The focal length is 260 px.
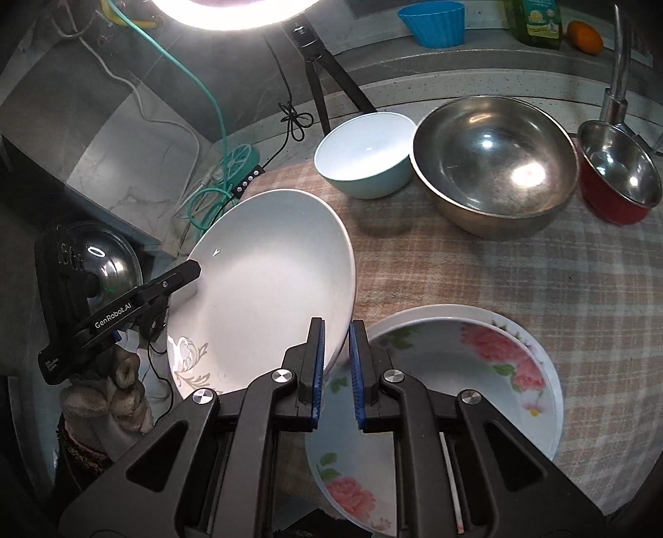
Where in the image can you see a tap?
(619,58)

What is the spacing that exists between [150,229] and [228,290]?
16.35 inches

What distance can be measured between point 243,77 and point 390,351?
1.684ft

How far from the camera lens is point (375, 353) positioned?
0.314 feet

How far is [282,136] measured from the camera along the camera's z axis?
0.493m

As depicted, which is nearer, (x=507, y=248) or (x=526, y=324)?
(x=526, y=324)

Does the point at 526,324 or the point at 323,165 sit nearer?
the point at 526,324

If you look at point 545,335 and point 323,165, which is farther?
point 323,165

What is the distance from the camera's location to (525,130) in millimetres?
160

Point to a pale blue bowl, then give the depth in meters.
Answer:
(366, 159), 0.224 meters

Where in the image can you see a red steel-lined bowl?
[617, 178]

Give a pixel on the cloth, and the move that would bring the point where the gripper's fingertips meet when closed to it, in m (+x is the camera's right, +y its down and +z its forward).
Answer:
(497, 273), offset (0.137, -0.027, 0.054)

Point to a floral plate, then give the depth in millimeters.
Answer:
[476, 373], 151 millimeters

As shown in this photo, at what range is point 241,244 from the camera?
0.201 metres

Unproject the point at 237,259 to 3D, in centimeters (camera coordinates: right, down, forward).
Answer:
(-7.9, -0.2, 20.2)

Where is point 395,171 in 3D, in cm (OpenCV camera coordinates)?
(5.5, -7.8, 20.7)

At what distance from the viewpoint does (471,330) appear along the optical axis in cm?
14.7

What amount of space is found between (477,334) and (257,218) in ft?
0.598

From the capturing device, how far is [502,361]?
136 millimetres

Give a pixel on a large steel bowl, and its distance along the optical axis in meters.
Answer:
(494, 166), 0.192 meters

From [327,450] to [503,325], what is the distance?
0.525 feet

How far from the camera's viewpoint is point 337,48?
1.254 feet

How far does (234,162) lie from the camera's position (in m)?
0.485
